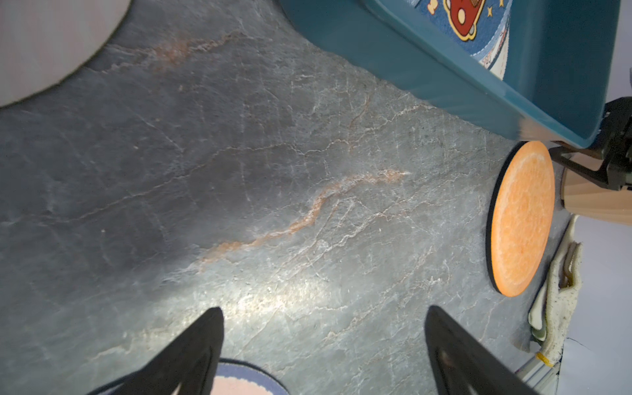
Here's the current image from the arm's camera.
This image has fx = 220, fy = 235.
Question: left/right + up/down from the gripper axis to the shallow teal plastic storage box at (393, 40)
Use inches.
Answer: Roughly 1.4 inches to the right and 4.0 inches up.

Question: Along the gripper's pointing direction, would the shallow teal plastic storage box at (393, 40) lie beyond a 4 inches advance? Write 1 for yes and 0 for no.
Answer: 0

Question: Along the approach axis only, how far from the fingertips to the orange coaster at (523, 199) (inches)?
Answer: Approx. 8.4 inches.

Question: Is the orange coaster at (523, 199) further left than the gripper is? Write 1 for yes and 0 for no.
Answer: 0

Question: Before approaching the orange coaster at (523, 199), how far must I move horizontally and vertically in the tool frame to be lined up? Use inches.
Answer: To center the orange coaster at (523, 199) on the tool axis, the gripper moves 11.4 inches to the right and 2.3 inches down.

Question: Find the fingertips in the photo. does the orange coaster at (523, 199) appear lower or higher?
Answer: The orange coaster at (523, 199) is higher in the photo.

